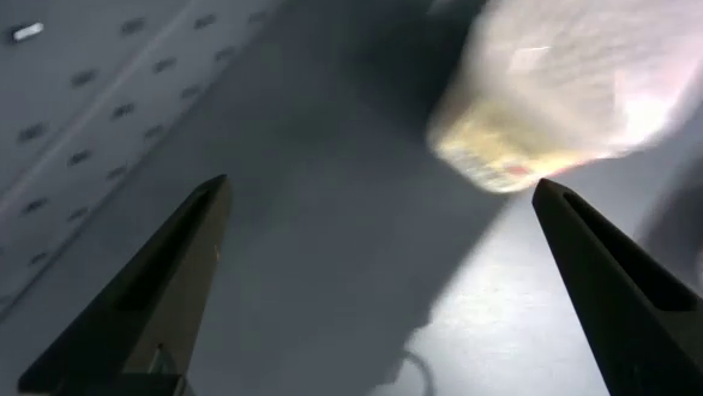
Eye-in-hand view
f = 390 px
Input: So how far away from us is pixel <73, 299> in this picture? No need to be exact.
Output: 18 centimetres
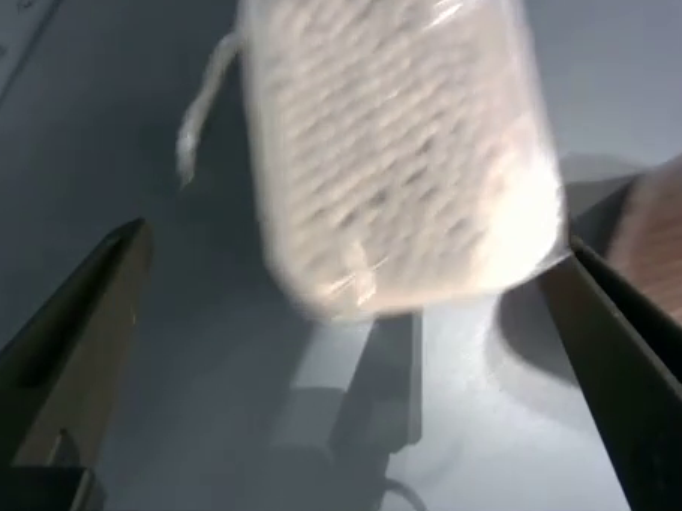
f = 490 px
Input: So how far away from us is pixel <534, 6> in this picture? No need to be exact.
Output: 22 centimetres
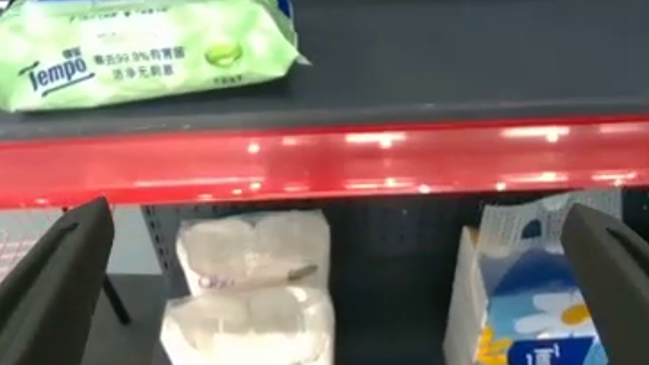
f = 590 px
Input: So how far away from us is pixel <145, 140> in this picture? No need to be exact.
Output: 34 centimetres
